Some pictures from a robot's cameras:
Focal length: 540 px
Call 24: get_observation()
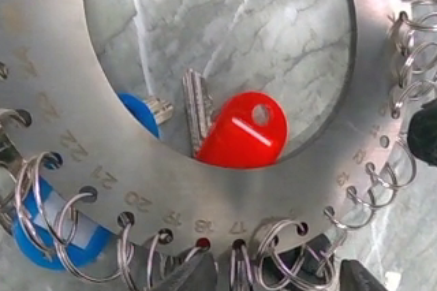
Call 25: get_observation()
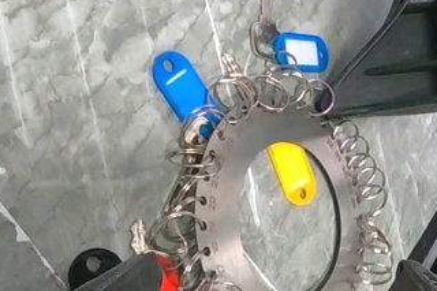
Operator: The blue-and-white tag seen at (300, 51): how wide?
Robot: approx. 2.2 centimetres
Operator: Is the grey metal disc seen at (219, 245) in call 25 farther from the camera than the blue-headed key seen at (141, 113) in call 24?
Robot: yes
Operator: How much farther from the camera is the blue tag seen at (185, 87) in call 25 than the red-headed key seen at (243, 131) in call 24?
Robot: 9.6 centimetres
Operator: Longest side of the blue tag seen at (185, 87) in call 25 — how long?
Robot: approx. 4.2 centimetres
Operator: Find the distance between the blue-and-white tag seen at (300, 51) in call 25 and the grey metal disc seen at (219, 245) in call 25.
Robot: approx. 12.8 centimetres
